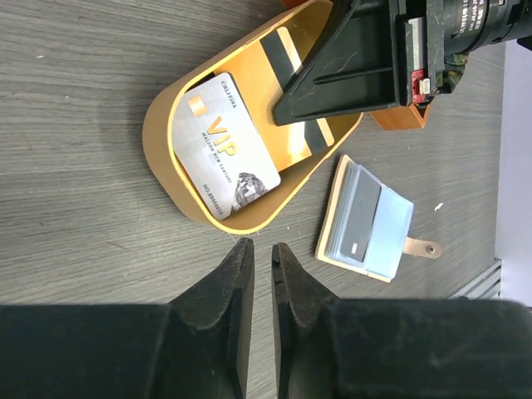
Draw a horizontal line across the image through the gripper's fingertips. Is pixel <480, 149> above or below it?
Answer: above
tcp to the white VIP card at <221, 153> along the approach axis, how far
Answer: 9.3 cm
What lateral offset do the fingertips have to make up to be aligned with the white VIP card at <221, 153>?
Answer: 2.7 cm left
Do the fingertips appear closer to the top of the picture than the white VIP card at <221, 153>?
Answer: no
